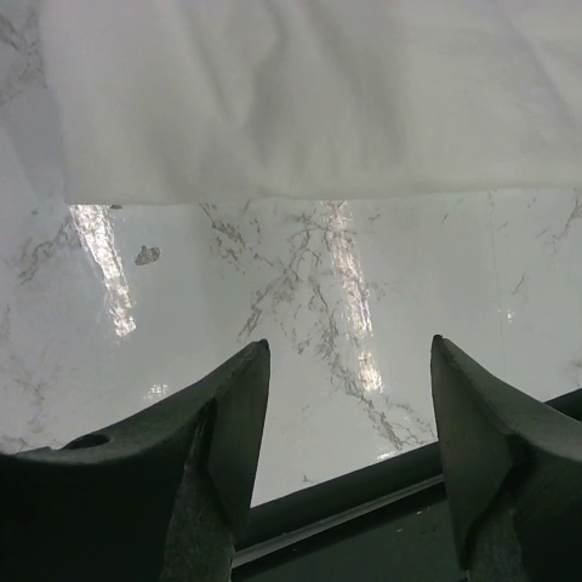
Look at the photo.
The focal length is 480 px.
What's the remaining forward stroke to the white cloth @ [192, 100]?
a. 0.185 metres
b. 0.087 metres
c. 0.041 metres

b. 0.087 metres

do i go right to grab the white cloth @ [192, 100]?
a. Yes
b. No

b. No

